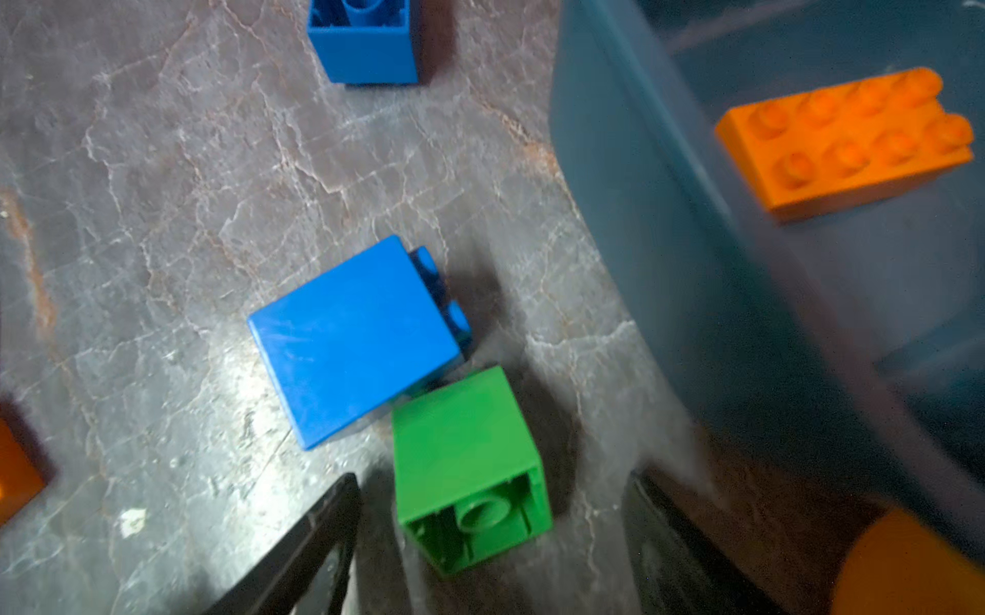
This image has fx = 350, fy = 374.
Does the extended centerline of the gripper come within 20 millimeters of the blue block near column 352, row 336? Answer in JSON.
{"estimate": false}

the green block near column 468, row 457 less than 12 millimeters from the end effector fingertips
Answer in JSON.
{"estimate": false}

